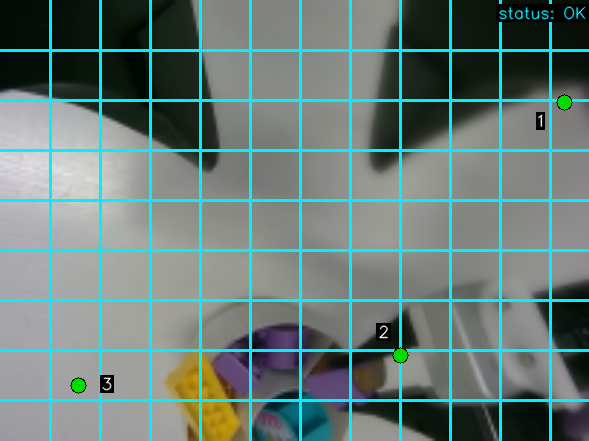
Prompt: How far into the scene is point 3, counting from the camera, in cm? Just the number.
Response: 32.5

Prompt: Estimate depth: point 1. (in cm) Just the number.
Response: 54.0

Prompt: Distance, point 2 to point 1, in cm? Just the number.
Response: 45.2

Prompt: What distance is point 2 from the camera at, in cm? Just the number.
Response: 45.6

